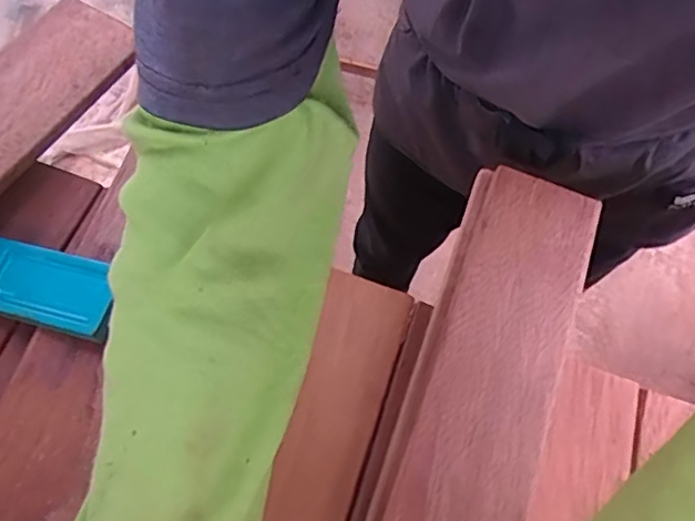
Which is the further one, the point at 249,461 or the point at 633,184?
the point at 633,184

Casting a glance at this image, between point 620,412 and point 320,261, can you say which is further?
point 620,412

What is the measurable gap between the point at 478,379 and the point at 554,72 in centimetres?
16.3

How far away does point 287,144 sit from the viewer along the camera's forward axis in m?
0.23

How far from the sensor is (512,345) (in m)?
0.34

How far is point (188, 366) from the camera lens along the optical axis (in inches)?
8.82

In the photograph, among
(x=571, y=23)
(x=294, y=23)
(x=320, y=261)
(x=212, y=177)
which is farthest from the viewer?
(x=571, y=23)

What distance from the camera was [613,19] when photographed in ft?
0.91

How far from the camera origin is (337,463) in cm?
32.7

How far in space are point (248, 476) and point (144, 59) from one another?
0.511 feet

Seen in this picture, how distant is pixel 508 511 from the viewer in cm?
30.0

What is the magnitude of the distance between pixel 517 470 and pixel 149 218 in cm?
21.0

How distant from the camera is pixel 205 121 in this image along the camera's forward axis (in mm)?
220

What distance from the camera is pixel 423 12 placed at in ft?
1.33

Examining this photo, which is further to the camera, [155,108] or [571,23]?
[571,23]

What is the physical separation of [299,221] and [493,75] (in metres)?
0.19

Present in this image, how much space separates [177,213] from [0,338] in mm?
159

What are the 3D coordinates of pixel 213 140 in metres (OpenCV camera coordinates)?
(-0.048, -0.043, 0.223)

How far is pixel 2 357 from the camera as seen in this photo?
0.32 metres

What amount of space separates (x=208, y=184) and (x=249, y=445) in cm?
9.9

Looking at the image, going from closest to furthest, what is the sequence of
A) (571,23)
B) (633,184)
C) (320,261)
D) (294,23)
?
(294,23) < (320,261) < (571,23) < (633,184)

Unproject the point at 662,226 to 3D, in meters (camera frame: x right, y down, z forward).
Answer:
(0.270, -0.029, 0.561)

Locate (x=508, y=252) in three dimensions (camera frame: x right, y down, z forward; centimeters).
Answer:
(9.1, -0.5, 36.4)
